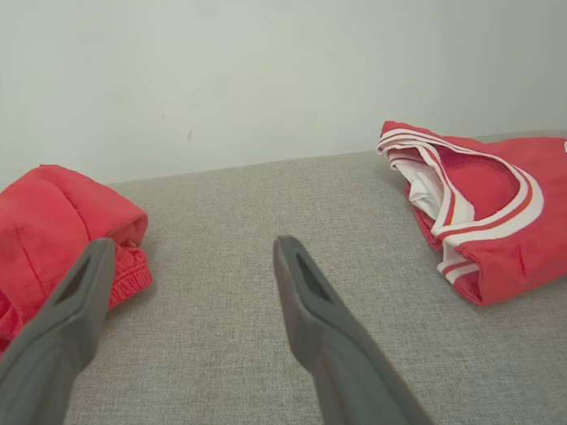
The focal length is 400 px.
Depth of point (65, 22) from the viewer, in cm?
50.4 cm
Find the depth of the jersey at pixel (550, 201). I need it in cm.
26.8 cm
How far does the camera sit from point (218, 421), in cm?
17.9 cm
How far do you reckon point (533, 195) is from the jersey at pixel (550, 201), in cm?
1.0 cm
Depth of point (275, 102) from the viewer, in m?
0.577 m
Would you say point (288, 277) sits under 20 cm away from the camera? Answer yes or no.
yes
